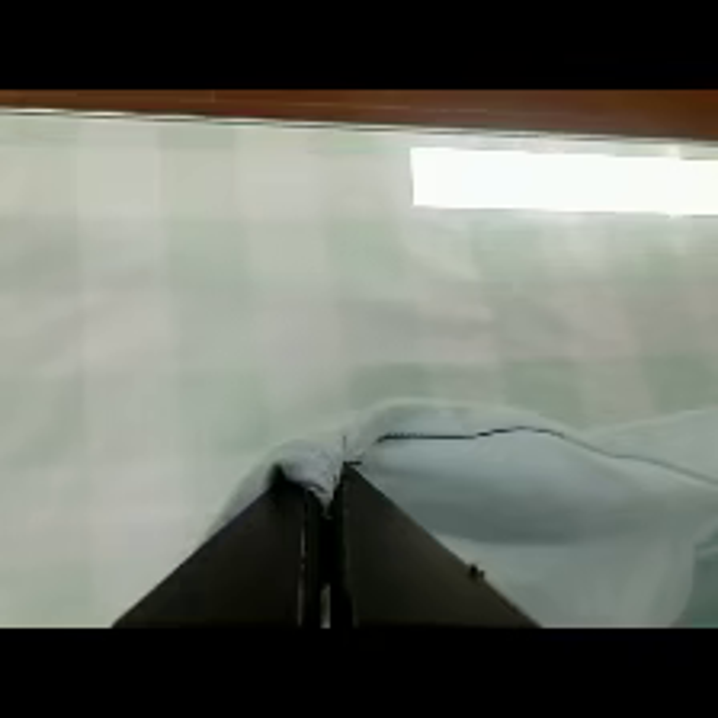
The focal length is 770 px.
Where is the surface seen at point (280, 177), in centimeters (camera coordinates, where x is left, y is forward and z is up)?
(2.8, 39.9, 10.0)

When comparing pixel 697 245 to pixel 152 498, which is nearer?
pixel 152 498

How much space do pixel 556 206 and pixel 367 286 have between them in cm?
12.7

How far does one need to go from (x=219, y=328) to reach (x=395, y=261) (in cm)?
9.9

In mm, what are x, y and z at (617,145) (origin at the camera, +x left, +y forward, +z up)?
(-167, 455, 133)

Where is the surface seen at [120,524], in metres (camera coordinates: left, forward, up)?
(0.088, 0.317, -0.063)

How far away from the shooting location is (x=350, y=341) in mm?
371

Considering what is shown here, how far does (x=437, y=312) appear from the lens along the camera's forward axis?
0.39 metres

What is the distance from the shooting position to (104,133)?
386 mm

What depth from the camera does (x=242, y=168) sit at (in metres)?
0.40

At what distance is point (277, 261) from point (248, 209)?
1.25 inches

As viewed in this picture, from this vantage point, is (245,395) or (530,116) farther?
(530,116)

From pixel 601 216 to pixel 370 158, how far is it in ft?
0.44

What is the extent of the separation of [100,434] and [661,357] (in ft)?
0.94

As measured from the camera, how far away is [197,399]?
1.129 ft

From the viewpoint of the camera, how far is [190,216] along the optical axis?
0.38 m

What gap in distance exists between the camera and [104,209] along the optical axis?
37.0 cm

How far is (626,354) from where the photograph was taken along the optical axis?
1.319 ft

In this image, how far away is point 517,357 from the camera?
388 millimetres

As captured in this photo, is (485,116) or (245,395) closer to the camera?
(245,395)

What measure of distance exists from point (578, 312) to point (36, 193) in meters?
0.28
